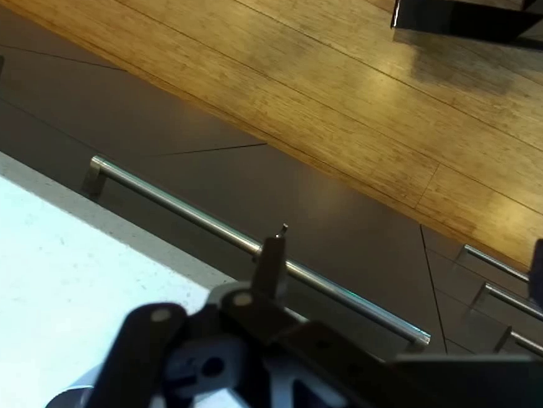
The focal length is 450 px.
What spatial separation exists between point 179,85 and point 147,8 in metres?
0.216

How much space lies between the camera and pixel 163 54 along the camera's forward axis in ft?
4.218

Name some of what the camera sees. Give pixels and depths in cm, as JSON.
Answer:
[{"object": "longer cabinet handle", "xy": [355, 300], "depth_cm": 37.6}]

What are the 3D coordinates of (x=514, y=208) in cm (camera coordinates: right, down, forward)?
(61.9, 1.2, 109.9)

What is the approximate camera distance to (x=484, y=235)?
1.129 meters

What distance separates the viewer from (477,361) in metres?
0.092

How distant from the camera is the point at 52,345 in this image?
370 mm

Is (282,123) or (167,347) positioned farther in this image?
(282,123)

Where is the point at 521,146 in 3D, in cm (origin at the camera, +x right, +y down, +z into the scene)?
(62.1, -14.3, 107.3)

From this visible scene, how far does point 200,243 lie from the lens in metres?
0.416

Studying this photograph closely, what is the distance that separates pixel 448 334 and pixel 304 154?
0.792 meters

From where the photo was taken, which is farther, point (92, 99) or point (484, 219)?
point (484, 219)

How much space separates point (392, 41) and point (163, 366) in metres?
1.164

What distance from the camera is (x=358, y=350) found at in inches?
3.49

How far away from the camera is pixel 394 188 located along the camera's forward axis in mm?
1175

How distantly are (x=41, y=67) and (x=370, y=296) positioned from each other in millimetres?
728

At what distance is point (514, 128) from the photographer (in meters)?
1.071

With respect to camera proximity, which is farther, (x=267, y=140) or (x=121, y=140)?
(x=267, y=140)
